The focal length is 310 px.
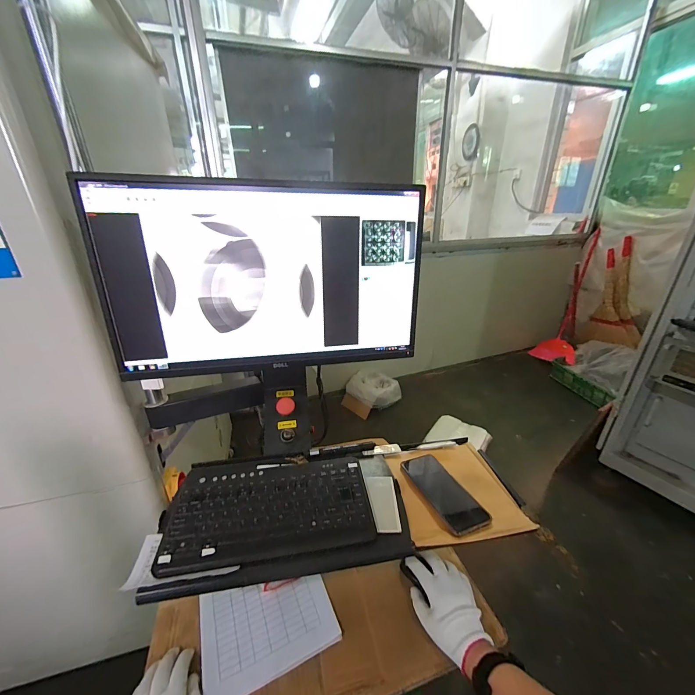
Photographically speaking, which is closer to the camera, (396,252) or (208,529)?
(208,529)

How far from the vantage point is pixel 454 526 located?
0.484 m

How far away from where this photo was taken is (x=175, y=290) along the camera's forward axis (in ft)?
1.705

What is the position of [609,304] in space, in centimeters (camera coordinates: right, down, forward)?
(190.2, -31.4, 224.5)

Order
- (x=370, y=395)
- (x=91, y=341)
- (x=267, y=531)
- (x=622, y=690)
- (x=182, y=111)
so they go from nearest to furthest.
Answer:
(x=267, y=531)
(x=91, y=341)
(x=622, y=690)
(x=182, y=111)
(x=370, y=395)

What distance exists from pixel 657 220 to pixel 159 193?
2.669m

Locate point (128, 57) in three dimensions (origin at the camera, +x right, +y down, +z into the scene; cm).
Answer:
(-75.0, -99.2, 105.7)

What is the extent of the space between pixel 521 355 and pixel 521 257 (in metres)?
0.783

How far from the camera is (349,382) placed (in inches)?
86.76

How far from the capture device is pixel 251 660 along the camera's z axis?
487 mm

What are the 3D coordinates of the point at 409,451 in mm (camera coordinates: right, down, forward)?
(130, 220, 653)

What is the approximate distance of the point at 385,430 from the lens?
208.9 centimetres

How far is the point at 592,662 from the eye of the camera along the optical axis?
3.167 ft

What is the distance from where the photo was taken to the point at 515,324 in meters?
2.496

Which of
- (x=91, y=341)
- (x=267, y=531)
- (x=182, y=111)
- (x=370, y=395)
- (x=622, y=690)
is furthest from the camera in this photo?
(x=370, y=395)

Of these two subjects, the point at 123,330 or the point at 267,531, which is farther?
the point at 123,330

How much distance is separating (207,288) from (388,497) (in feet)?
1.560

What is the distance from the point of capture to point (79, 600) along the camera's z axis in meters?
0.954

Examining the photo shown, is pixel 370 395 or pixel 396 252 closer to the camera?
pixel 396 252

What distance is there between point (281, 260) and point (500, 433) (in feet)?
6.064

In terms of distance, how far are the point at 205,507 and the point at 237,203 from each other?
0.502 m

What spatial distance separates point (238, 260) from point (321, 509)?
43.4cm

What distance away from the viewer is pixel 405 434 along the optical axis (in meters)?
2.075
